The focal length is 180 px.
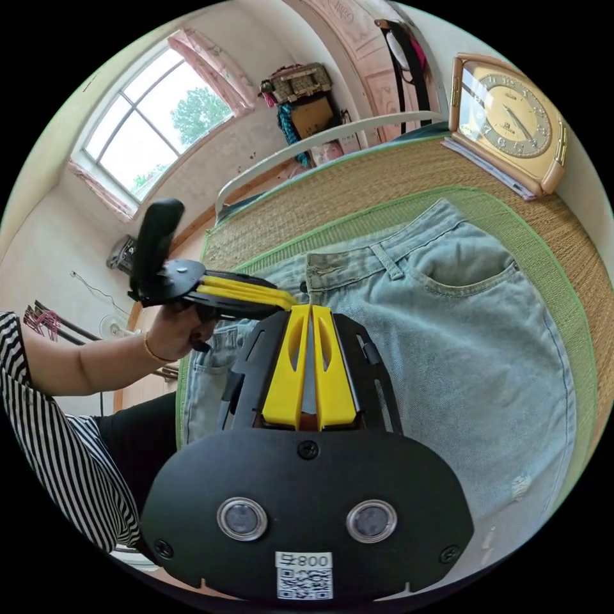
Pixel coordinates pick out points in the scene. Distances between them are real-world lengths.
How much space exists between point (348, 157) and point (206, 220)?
3173 millimetres

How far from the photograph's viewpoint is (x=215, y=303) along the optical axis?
0.497ft

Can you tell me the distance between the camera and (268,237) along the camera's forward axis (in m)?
0.39

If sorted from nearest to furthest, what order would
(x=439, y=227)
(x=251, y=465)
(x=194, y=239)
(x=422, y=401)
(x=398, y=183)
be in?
(x=251, y=465) → (x=422, y=401) → (x=439, y=227) → (x=398, y=183) → (x=194, y=239)

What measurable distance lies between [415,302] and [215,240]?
0.59 m

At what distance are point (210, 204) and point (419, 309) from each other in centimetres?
344.2

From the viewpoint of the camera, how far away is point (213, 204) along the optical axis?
97.03 inches

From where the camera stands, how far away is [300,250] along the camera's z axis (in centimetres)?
32.3

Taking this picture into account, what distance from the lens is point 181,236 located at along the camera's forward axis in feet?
8.95

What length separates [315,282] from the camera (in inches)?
10.26

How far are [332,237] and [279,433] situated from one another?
1.033 ft

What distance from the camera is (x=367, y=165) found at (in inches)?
15.03

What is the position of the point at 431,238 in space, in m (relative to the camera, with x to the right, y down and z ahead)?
(0.174, -0.104, 0.210)

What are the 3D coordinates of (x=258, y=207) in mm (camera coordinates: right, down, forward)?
(-160, -322, 491)

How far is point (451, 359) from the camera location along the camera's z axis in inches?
5.94

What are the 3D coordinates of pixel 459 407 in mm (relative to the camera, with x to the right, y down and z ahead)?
(153, 97, 129)

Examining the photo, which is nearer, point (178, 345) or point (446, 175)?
point (178, 345)

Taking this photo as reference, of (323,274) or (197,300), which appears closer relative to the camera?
(197,300)

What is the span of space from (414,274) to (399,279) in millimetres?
20

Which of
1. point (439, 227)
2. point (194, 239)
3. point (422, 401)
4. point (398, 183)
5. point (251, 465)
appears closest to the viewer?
point (251, 465)

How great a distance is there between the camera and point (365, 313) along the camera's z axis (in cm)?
20.9

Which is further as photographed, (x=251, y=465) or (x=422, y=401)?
(x=422, y=401)

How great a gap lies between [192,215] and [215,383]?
11.368 feet
